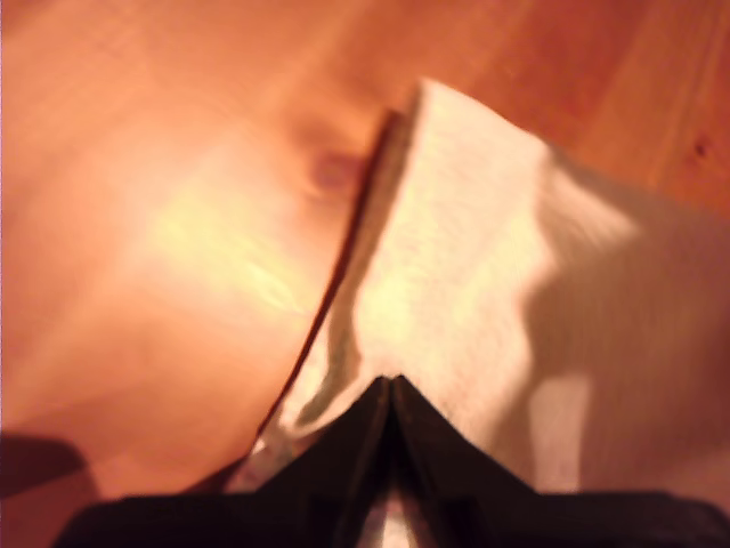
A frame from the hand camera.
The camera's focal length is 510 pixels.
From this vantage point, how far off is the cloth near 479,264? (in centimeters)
About 14.7 cm

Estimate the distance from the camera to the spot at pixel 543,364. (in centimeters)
About 15.3 cm

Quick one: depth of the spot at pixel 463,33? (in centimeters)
About 16.1 cm

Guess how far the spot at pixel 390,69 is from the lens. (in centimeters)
About 14.8 cm

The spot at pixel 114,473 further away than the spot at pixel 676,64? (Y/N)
N

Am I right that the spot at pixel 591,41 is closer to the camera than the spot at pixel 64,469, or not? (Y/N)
N

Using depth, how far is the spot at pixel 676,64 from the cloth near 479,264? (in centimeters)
About 13.5 cm

